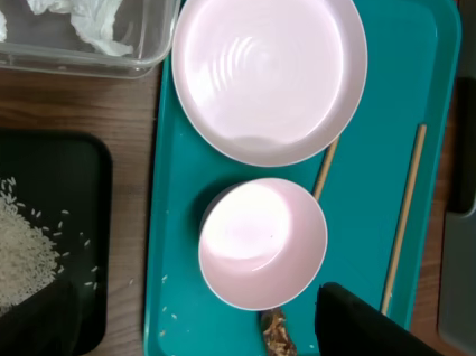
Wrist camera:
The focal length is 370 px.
Aligning the TCP with the black tray near (57, 162) requires a shift to the left.
Aligning the TCP with the bowl near (263, 230) requires a shift to the right.
Depth-wise, along the approach, the black tray near (57, 162) lies in front of the fingers by 20.9 cm.
